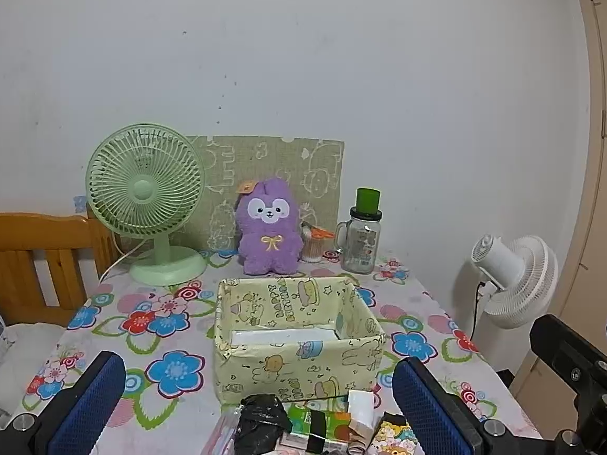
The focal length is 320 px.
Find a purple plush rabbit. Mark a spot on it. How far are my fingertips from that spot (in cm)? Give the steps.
Where the fingertips would meet: at (256, 345), depth: about 13.1 cm
Purple plush rabbit: at (267, 214), depth: about 68.8 cm
Forward = object depth - fingertip depth = 68.8 - 13.1 = 55.7 cm
Right of the fingertips: about 2.1 cm
Down from the fingertips: about -13.7 cm
Straight-line distance = sqrt(forward^2 + right^2 + down^2) = sqrt(55.7^2 + 2.1^2 + (-13.7)^2) = 57.4 cm
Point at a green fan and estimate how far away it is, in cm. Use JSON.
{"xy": [144, 180], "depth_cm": 50.9}
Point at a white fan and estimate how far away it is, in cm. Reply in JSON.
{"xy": [520, 270], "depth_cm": 67.3}
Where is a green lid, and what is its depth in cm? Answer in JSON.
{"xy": [365, 197], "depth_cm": 64.8}
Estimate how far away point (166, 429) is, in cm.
33.1
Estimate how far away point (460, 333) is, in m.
0.492
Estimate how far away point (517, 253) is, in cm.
71.7
